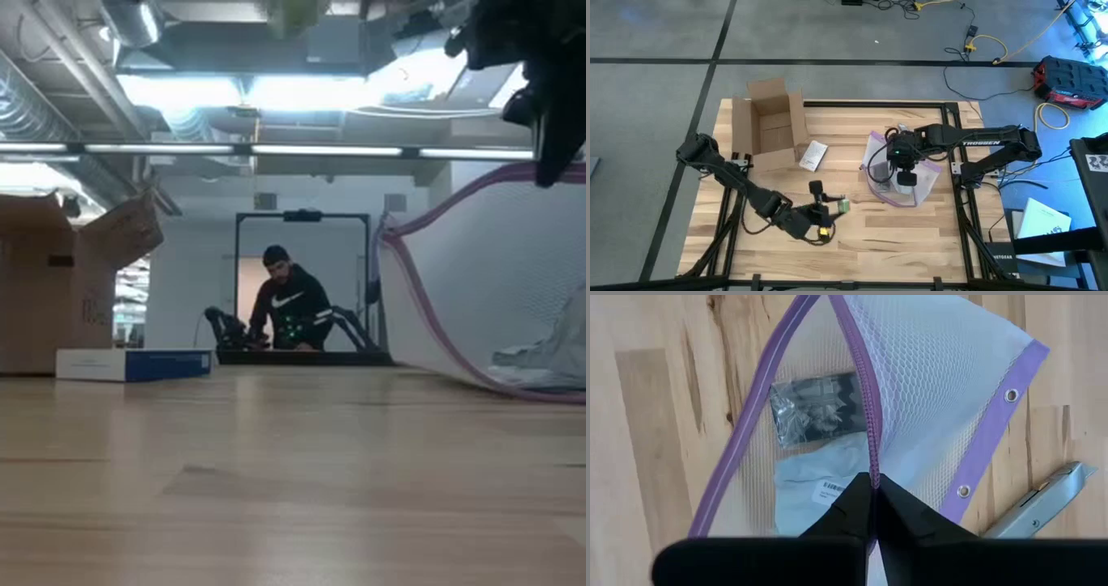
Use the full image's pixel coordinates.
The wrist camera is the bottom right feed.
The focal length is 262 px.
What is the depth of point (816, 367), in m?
0.244
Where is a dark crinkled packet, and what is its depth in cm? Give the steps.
Position in the image: (816, 412)
Edge pixels: (811, 377), (823, 438)
Span in pixels = sqrt((823 - 811)^2 + (438 - 377)^2) = 62 px
Actual span: about 5.9 cm
Depth = focal length * actual span / span in pixels = 262 * 5.9 / 62 = 24.9 cm
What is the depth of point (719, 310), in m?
0.240
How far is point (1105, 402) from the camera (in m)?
0.277
